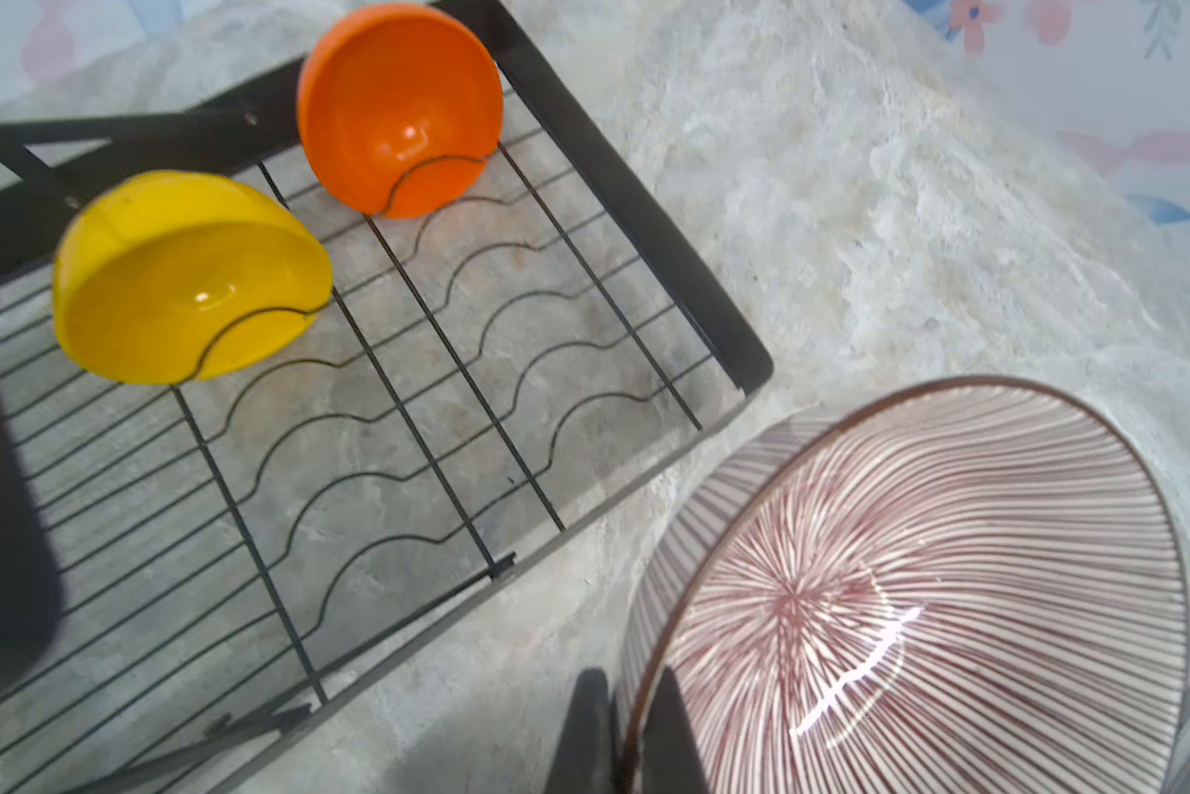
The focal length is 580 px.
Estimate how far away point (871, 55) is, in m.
0.45
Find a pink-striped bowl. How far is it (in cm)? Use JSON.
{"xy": [913, 594], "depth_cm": 14.0}
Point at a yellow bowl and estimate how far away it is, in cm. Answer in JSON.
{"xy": [190, 271], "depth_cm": 27.6}
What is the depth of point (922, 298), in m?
0.38
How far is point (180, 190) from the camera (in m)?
0.25
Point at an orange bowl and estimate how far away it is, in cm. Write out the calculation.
Location: (402, 87)
Endpoints: (400, 3), (400, 217)
Size in the image = 217 − 3 = 214 px
Actual size ≈ 11.2 cm
Depth = focal length × actual size ÷ size in the image = 580 × 11.2 ÷ 214 = 30.4 cm
